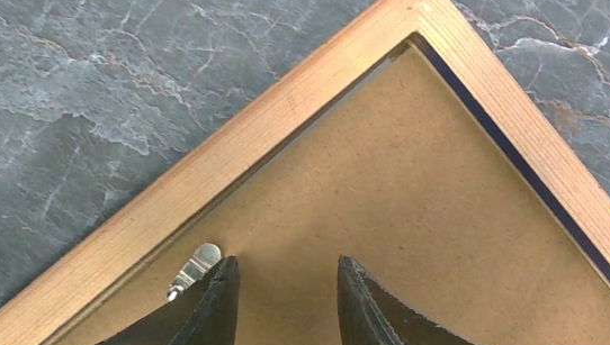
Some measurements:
The estimated depth of point (x=84, y=14) from the camera is 16 centimetres.
The z-distance from the camera to point (x=582, y=85) is 19 centimetres.
The distance between the lens and point (x=278, y=84) is 15 centimetres.
